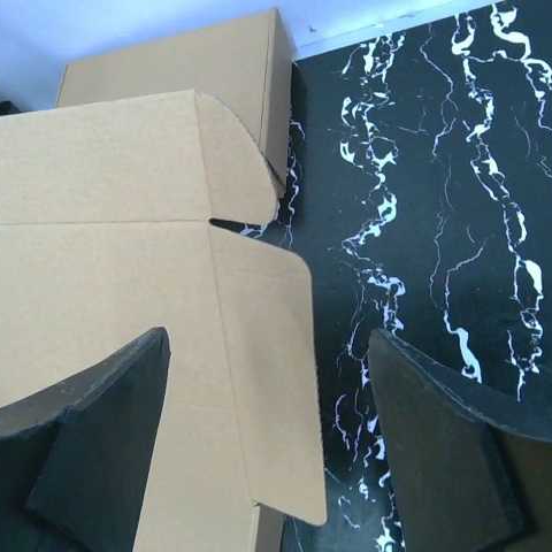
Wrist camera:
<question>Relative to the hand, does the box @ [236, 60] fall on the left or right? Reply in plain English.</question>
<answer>In this image, the box @ [236, 60] sits on the gripper's left.</answer>
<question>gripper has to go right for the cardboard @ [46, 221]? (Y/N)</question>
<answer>N</answer>
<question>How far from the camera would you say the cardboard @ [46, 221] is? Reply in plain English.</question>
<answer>From the lens, the cardboard @ [46, 221] is about 25.8 cm away.</answer>
